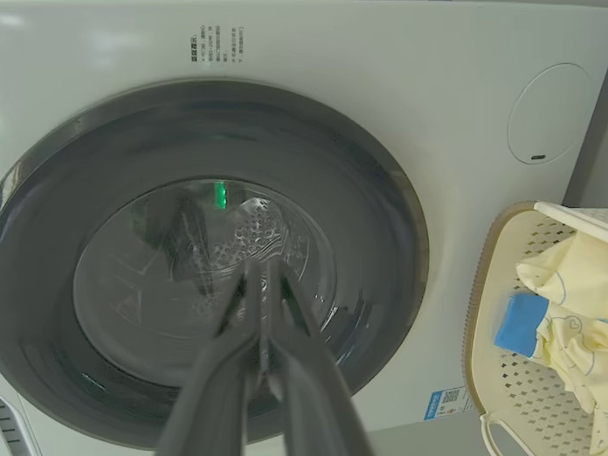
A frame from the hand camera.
[INFO] viewer distance to the surface at <366, 272>: 478 mm
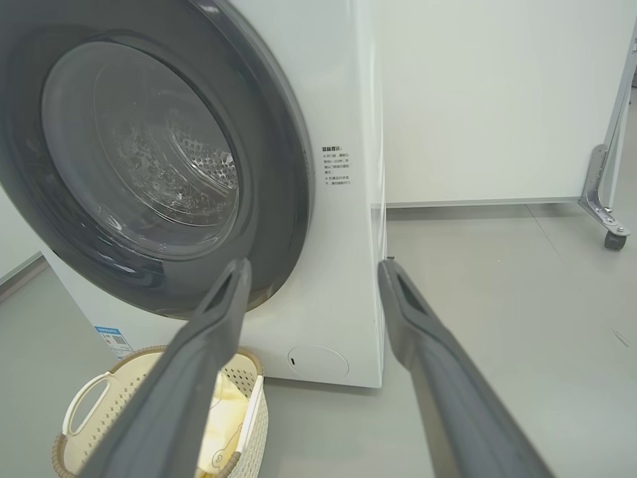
[INFO] viewer distance to the surface at <579, 427>: 498 mm
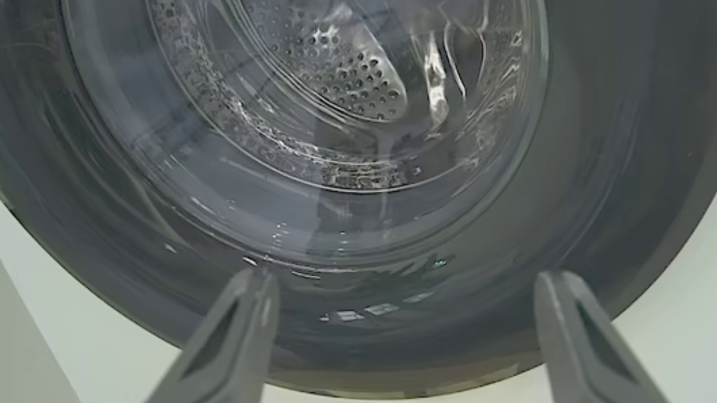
[INFO] viewer distance to the surface at <65, 126>: 422 mm
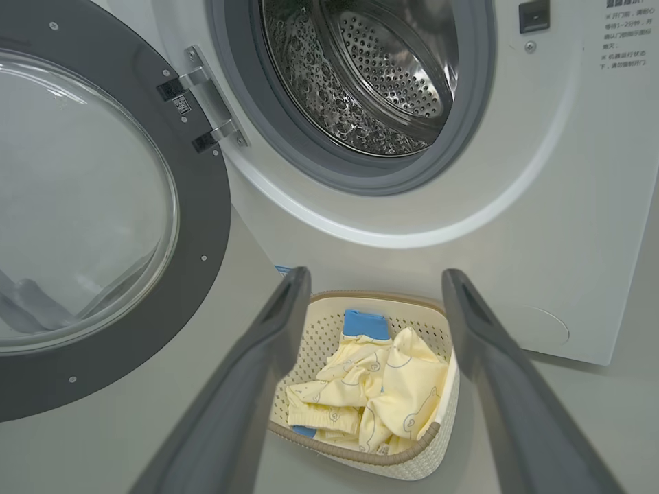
[INFO] viewer distance to the surface at <387, 396>: 398 mm
